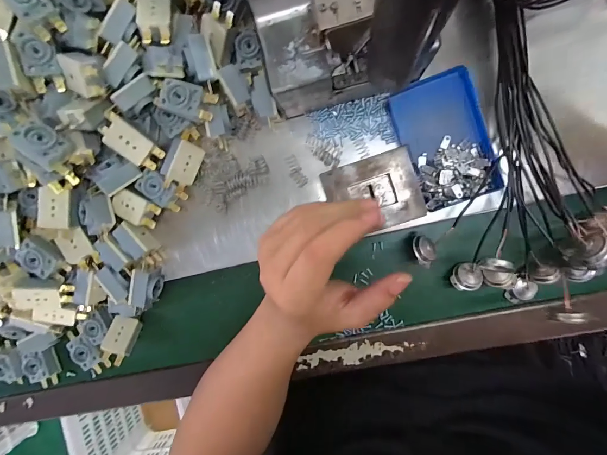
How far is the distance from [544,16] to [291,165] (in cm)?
27.5

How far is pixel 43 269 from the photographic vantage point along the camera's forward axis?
31.4 centimetres

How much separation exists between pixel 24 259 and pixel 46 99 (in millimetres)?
149

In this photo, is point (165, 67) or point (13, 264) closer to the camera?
point (165, 67)

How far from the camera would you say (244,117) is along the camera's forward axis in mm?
315

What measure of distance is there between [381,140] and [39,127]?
0.961 feet

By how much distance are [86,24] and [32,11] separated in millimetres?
35

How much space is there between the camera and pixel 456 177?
0.965ft

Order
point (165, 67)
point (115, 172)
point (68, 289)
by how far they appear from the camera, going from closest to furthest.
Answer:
point (165, 67) < point (115, 172) < point (68, 289)

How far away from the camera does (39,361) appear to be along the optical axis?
0.384 m

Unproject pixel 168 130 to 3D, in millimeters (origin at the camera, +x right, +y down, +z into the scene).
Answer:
(-130, -93, 315)

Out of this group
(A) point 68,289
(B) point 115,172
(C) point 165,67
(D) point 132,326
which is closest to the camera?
(C) point 165,67

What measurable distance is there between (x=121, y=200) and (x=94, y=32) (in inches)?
5.63

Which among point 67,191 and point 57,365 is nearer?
point 67,191

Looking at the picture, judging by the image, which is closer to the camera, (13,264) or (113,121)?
(113,121)

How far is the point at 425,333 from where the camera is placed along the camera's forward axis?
0.341m

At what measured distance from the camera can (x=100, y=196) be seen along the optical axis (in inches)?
12.17

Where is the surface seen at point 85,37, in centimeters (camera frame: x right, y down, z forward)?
(-18.3, -16.0, 27.5)

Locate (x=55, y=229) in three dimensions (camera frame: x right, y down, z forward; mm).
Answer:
(-233, 2, 308)

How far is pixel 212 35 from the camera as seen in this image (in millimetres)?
285

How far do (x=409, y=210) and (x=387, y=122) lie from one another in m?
0.086

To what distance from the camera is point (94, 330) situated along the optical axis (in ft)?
1.220

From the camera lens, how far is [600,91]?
30.3 cm
